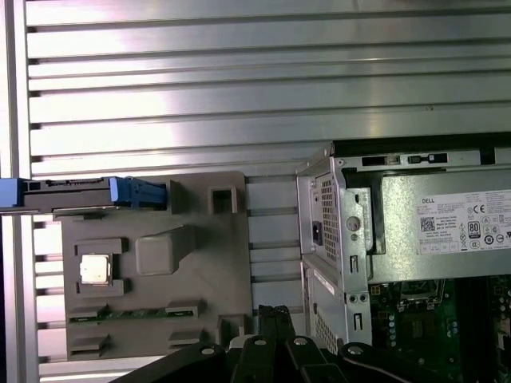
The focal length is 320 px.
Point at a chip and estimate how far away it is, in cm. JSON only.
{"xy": [93, 270], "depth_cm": 35.2}
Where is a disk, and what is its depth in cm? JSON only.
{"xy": [80, 194], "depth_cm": 22.2}
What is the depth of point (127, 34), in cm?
38.1
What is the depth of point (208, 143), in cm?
38.0
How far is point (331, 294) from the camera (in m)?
0.239
